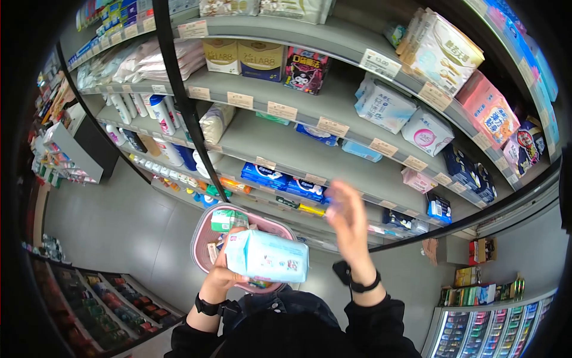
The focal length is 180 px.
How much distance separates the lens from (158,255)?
3.719ft

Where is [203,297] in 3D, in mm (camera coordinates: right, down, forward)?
(-192, 227, 294)

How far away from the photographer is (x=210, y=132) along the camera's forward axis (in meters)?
0.434

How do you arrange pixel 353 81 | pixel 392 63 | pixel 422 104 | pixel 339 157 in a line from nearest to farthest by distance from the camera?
1. pixel 392 63
2. pixel 422 104
3. pixel 353 81
4. pixel 339 157

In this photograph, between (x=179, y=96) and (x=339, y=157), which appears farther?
(x=339, y=157)

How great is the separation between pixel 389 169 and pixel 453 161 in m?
0.249

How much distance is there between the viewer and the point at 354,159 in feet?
1.807

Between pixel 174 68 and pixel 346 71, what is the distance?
40.8 cm

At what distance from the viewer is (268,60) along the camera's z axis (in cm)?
28.8

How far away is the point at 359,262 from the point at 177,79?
0.484 m

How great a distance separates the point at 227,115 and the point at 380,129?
16.04 inches

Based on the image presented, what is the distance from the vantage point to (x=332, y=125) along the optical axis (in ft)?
1.032

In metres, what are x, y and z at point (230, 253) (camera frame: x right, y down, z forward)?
(-0.111, 0.111, 0.281)

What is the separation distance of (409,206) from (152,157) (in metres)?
1.150

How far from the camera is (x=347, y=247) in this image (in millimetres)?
270

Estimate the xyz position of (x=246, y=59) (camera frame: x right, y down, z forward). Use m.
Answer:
(-0.099, -0.254, 0.290)

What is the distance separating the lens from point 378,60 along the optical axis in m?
0.180

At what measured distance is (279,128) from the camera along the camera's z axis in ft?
1.809

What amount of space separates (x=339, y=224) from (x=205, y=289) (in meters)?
0.287

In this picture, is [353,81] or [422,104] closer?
[422,104]

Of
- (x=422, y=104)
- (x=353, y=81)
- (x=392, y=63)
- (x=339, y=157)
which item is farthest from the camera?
(x=339, y=157)

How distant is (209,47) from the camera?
27.6cm

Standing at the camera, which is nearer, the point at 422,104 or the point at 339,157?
the point at 422,104
